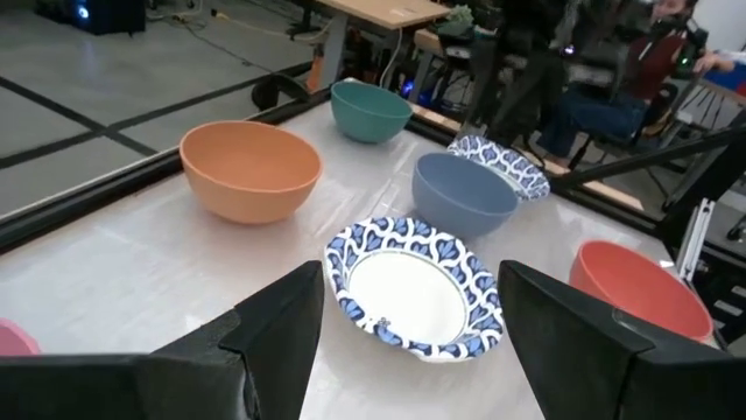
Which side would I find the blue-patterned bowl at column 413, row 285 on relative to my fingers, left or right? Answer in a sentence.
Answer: With the gripper as reference, the blue-patterned bowl at column 413, row 285 sits to the right.
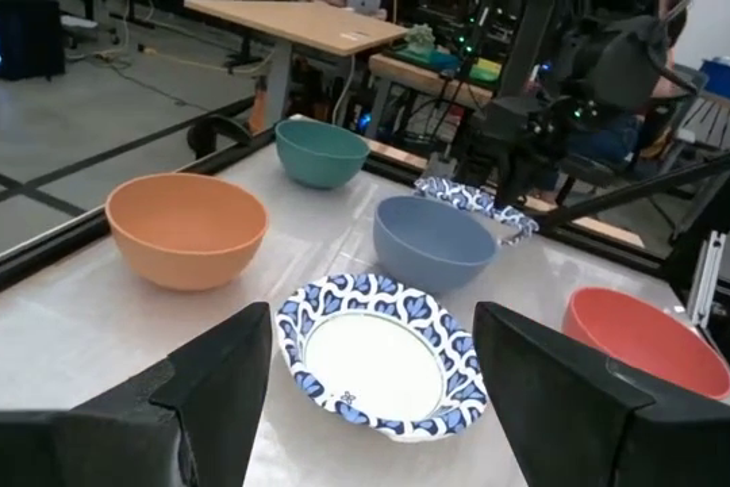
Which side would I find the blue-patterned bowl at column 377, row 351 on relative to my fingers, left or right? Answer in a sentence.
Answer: With the gripper as reference, the blue-patterned bowl at column 377, row 351 sits to the right.
